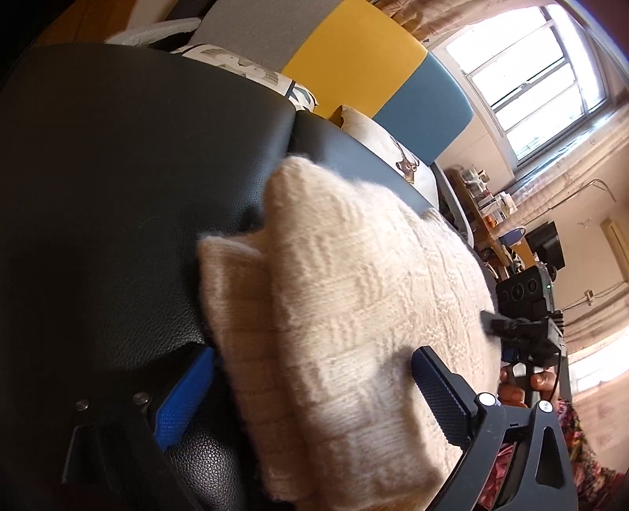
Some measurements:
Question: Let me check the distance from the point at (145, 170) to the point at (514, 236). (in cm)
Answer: About 217.1cm apart.

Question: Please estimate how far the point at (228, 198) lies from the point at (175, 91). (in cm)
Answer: ~18.7cm

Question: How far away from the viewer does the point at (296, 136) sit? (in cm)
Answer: 28.9cm.

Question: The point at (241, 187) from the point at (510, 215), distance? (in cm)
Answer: That's roughly 167.4cm.

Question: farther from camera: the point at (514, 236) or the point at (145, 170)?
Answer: The point at (514, 236).

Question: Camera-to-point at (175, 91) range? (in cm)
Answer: It's 19.1cm away.

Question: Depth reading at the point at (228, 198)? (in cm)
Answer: The depth is 18.3cm.

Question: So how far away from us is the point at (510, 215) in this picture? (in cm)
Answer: Roughly 115.0cm from the viewpoint.

